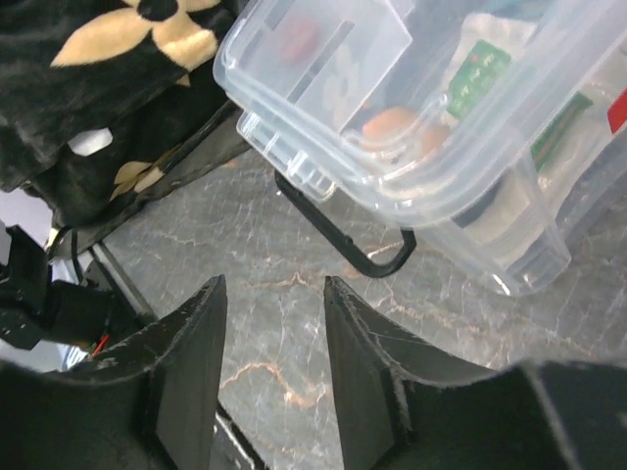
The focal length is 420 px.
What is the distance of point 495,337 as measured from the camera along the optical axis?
21.7 centimetres

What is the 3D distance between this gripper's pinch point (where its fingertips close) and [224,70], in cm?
11.8

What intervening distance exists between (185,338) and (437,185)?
77 millimetres

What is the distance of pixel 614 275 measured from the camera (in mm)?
198

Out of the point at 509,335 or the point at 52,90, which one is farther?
the point at 52,90

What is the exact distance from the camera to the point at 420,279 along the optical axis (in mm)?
252

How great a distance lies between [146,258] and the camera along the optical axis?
1.477 ft

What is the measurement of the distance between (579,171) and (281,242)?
19.9 cm

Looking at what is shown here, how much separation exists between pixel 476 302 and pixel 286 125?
0.138 m

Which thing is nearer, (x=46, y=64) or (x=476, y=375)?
(x=476, y=375)

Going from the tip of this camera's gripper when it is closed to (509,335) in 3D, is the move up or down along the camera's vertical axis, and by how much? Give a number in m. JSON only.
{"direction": "down", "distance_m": 0.032}

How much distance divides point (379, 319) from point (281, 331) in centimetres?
20.7

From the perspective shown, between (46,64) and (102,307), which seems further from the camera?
(102,307)

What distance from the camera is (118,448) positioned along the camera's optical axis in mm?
53

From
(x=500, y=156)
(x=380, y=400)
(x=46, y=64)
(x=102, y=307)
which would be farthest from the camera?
(x=102, y=307)

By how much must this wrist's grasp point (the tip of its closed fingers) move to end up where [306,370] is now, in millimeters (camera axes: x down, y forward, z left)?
(71, 127, -9)

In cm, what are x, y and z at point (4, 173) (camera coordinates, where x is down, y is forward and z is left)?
(-6.6, 42.8, 33.4)

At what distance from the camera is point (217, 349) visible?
0.118m

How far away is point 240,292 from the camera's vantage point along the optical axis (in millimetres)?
340

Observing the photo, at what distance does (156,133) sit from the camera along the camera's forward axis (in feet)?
1.366

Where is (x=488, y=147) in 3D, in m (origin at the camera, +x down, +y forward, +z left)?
(-0.023, 0.116, -0.046)

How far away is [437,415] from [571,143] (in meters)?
0.171

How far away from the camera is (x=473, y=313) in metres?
0.227

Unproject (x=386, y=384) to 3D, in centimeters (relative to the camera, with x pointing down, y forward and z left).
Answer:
(2.2, 6.2, -1.0)

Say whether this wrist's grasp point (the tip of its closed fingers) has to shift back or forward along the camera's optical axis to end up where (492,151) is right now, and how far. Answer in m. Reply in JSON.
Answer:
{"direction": "back", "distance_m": 0.033}

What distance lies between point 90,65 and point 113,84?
0.076ft

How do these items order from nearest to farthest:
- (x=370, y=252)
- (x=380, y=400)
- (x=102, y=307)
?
(x=380, y=400) → (x=370, y=252) → (x=102, y=307)
